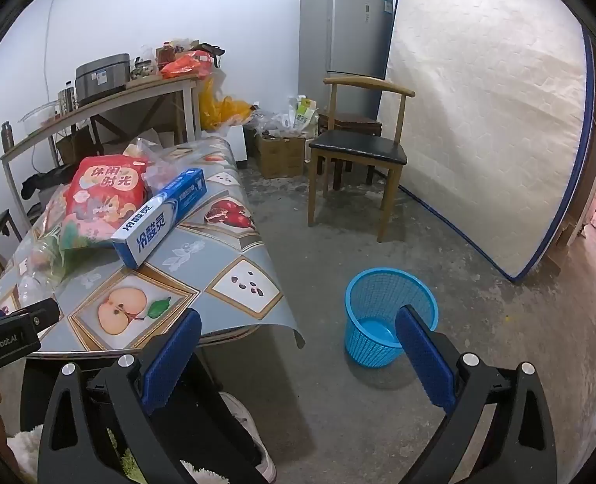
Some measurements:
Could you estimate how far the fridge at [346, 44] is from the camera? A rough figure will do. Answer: 130 cm
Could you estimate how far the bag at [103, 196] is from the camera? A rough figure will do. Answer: 27 cm
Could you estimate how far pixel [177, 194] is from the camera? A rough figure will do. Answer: 32 cm
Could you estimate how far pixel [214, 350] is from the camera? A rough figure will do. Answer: 65 cm
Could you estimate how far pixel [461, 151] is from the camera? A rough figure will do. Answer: 104 cm
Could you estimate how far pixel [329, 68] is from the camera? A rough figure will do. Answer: 140 cm
